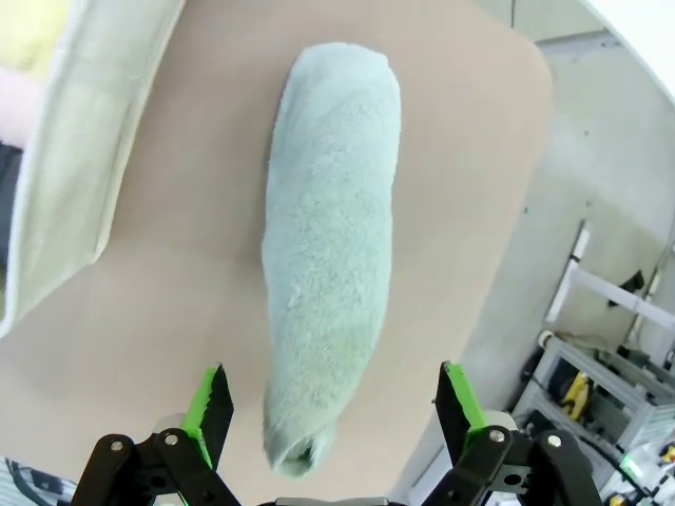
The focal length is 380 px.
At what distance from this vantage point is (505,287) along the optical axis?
1.589 metres

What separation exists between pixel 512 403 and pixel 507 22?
6.183 ft

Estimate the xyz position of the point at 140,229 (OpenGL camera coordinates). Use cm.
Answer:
(-15.2, 2.5, -26.7)

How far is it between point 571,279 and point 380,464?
5.527ft

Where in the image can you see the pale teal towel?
[331, 242]

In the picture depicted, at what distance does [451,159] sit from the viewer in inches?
12.35

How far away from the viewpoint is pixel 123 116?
0.668ft

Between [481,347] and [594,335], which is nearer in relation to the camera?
[481,347]

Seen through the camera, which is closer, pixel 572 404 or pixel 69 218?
pixel 69 218

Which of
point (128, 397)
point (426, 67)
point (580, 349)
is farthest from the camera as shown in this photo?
point (580, 349)

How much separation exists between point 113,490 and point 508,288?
68.29 inches

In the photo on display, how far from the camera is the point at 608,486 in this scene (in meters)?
1.161

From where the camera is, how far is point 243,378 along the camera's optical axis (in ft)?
1.079

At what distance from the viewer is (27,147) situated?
0.115 meters

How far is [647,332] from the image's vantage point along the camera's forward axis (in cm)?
222.0

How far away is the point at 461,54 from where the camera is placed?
0.936 ft

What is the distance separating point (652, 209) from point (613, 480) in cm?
165.2

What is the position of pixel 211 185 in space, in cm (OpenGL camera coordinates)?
(-9.5, 5.7, -27.2)
